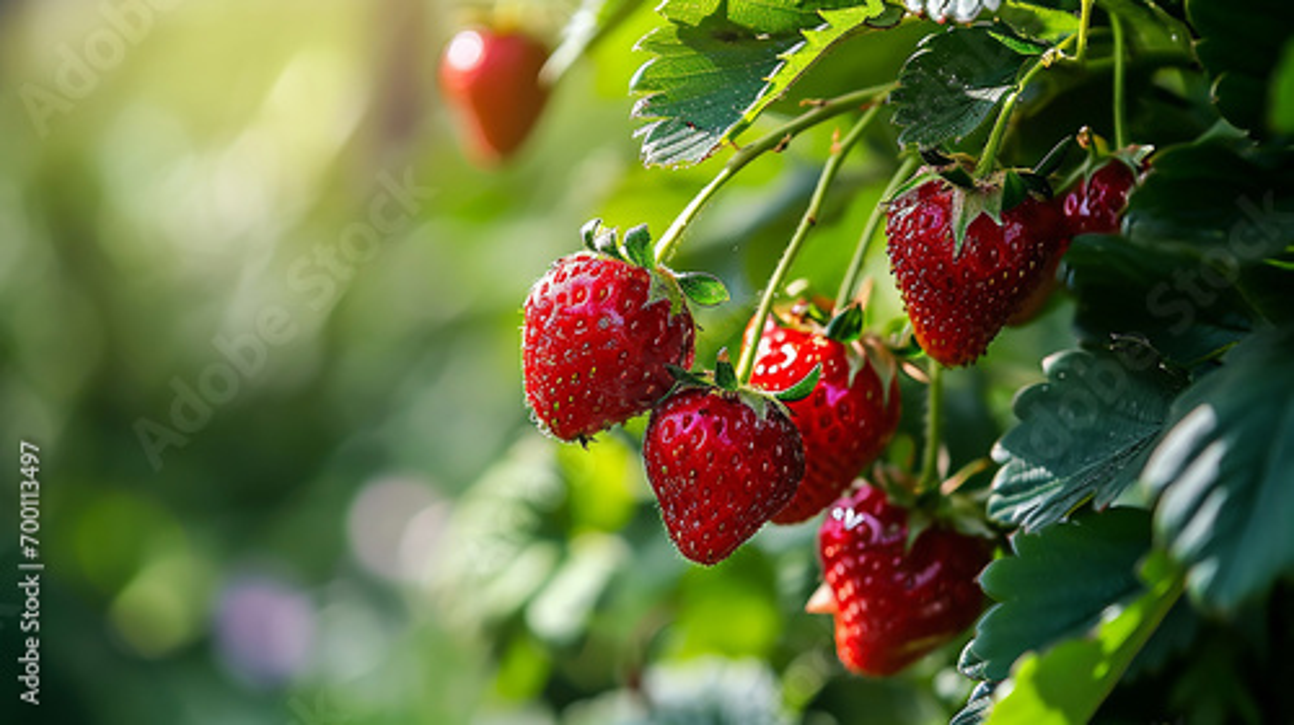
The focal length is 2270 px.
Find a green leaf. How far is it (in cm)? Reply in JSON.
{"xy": [1077, 436], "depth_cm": 38.5}
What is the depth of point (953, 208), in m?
0.40
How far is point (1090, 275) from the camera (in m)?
0.39
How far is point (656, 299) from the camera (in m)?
0.42
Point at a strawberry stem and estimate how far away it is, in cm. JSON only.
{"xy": [800, 239], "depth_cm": 41.5}
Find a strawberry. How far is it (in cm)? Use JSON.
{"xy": [601, 337], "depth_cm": 42.2}
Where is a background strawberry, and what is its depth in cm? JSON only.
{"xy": [829, 407], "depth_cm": 43.6}
